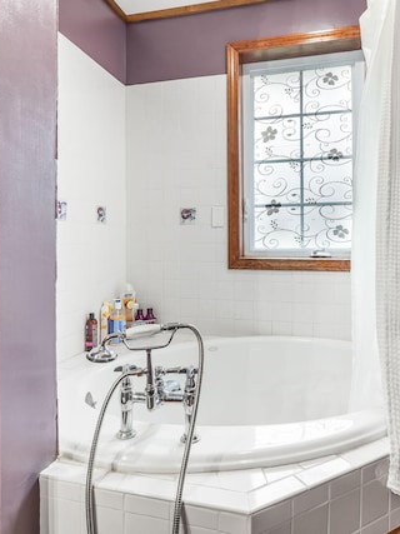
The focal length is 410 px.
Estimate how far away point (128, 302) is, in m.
2.182
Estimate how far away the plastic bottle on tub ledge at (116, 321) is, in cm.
203.5
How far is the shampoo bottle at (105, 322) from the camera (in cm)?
205.5
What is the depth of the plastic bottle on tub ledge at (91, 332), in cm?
195.5
